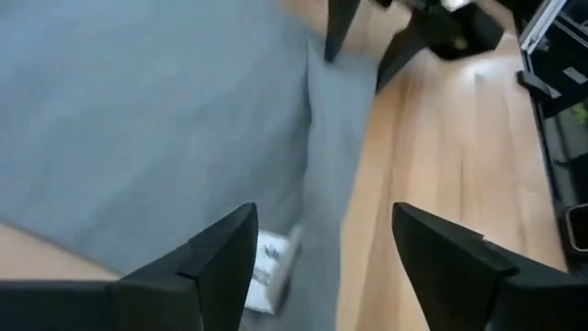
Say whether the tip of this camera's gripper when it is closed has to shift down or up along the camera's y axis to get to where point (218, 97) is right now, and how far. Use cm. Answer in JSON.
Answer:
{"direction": "up", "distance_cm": 6.8}

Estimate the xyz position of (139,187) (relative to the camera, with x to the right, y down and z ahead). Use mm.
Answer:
(-84, 10, 158)

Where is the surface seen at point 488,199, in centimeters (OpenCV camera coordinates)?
(17.2, 2.8, 26.4)

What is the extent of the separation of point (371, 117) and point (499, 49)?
1.073 feet

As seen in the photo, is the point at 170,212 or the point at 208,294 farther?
the point at 170,212

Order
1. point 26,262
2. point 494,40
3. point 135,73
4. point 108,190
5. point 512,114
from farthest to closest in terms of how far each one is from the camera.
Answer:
1. point 512,114
2. point 494,40
3. point 135,73
4. point 108,190
5. point 26,262

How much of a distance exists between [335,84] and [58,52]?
0.627ft

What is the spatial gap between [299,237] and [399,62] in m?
0.190

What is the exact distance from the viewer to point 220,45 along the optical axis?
0.738 ft

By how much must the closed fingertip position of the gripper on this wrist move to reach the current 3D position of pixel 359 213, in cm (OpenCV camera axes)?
(3.3, 1.2, 9.6)

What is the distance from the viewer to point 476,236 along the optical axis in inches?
2.95

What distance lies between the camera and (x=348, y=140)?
231 millimetres

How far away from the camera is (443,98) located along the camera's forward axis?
0.313 m

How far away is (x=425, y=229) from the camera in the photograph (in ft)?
0.268

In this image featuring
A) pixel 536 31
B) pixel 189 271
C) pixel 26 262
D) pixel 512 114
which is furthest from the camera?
pixel 536 31

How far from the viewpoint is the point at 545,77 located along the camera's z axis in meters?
0.570

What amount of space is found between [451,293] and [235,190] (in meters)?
0.132

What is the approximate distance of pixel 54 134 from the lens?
15.3 cm

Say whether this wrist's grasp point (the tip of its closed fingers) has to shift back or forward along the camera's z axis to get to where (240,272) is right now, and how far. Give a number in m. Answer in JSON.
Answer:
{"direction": "back", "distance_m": 0.025}

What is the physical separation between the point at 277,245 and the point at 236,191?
0.133ft

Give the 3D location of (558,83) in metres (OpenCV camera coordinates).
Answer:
(0.507, -0.166, 0.571)

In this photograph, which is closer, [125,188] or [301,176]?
[125,188]

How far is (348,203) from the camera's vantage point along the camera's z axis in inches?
8.08

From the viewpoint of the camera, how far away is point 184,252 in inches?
2.73

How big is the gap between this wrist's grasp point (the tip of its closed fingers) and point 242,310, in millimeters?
41

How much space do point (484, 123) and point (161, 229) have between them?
1.092 feet
